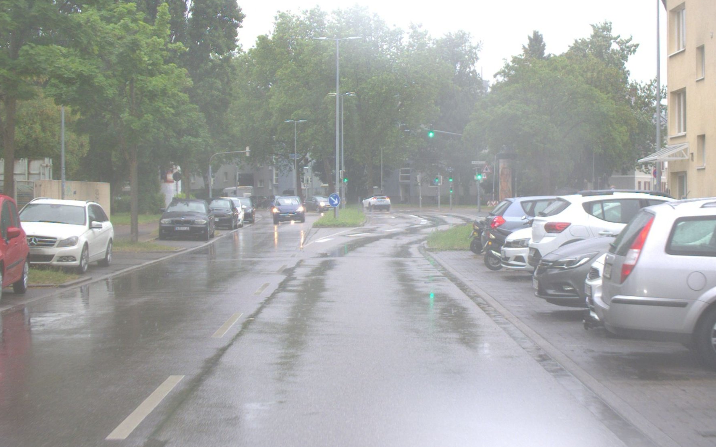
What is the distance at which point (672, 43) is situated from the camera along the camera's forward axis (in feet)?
150

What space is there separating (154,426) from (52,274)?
52.4 feet

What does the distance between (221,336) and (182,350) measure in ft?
4.60

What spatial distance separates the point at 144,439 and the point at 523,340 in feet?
21.7

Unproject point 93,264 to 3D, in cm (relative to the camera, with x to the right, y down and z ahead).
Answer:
(-517, 81, 2700)

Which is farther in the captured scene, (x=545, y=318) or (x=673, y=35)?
(x=673, y=35)

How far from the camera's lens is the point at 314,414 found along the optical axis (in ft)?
31.4

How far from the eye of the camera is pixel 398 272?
26.2 meters

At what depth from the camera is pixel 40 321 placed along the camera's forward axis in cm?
2186

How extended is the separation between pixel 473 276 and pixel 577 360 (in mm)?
12556

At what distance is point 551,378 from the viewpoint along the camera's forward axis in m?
11.7

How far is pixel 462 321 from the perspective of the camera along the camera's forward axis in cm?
1666

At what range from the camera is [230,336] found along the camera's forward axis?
14.5 meters

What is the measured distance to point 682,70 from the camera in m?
44.9

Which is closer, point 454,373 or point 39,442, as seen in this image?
point 39,442

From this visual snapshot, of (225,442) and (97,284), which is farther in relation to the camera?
(97,284)

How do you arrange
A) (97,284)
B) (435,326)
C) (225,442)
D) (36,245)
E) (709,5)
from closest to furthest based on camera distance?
1. (225,442)
2. (435,326)
3. (36,245)
4. (97,284)
5. (709,5)

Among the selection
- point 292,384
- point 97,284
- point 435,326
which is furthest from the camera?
point 97,284

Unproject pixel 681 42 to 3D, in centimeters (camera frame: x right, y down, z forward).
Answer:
(1054, -585, 4489)

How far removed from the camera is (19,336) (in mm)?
19851

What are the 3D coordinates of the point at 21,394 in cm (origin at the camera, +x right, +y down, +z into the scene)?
(-259, 131, 1062)

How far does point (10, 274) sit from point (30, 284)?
242cm

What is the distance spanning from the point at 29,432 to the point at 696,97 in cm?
3794
